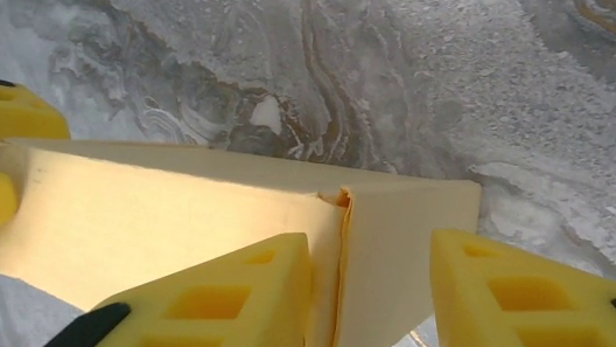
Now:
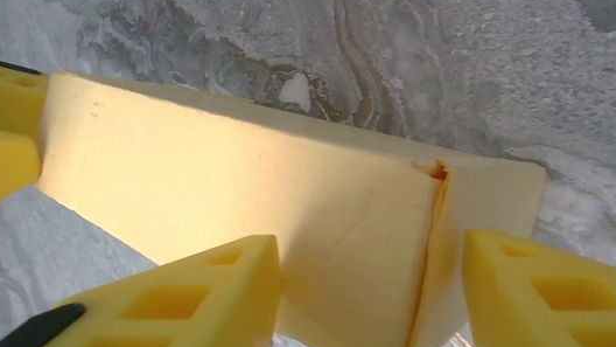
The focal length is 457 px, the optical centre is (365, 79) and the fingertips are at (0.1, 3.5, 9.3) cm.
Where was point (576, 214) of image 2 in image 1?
[536, 228]
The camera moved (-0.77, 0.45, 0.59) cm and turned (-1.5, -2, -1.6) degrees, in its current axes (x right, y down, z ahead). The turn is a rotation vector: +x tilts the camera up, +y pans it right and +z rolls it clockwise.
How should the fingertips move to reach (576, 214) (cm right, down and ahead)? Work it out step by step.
In image 1: (536, 228)
Lens distortion: small
Without the rotation = (536, 228) rotated by (1.5, 2, 1.6) degrees = (549, 222)
Parallax in x = 549 − 576 = -27 px
Pixels from centre = 549 − 365 = 184 px
Depth = (focal length × move right − pixels from centre × move ahead) ÷ parallax = (457 × (-0.77) − 184 × 0.59) ÷ (-27) = (-351.89 − 108.56) ÷ (-27) = -460.45 ÷ (-27) = 17.1 cm
Right of the camera = (x − centre x) × depth ÷ focal length = (576 − 365) × 17.1 ÷ 457 = 7.9 cm
Down from the camera = (y − centre y) × depth ÷ focal length = (214 − 79) × 17.1 ÷ 457 = 5.1 cm
Offset = (right, down, depth) − fingertips = (7.9, 5.1, 17.1) − (0.1, 3.5, 9.3) = (7.8, 1.6, 7.8) cm
Between the fingers? no
